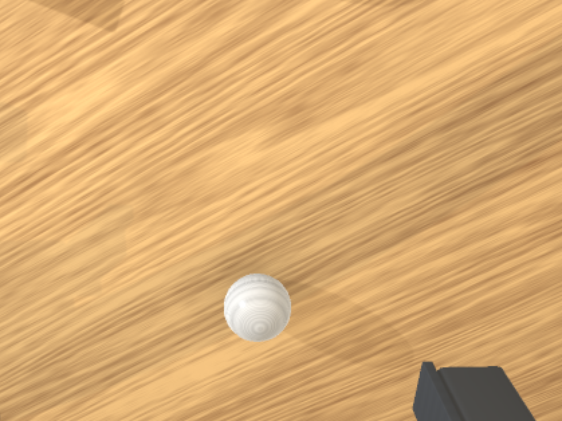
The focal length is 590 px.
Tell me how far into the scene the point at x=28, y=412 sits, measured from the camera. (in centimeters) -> 38.9 centimeters from the camera.
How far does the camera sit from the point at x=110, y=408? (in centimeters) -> It's roughly 39.5 centimeters from the lens.
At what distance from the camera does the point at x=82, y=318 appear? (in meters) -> The depth is 0.359 meters.
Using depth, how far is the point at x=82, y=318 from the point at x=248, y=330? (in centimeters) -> I'd say 11.0 centimeters.
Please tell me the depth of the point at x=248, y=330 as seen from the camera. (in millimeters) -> 329 millimeters, roughly.
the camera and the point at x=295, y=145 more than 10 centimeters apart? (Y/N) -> Y.
